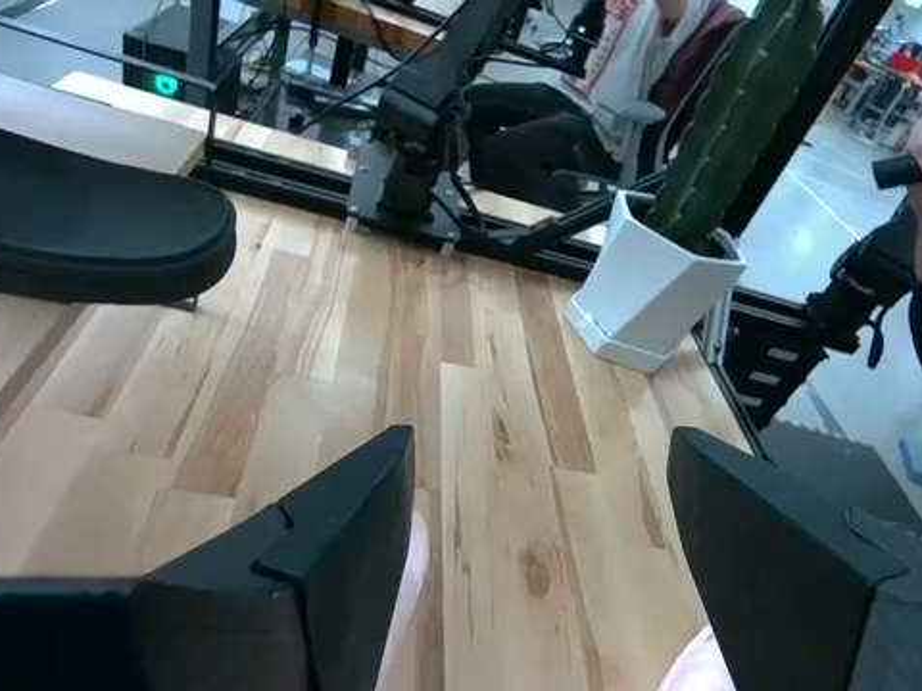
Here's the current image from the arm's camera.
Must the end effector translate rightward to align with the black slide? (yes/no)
no
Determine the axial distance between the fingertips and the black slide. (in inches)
Close to 6.1 inches.
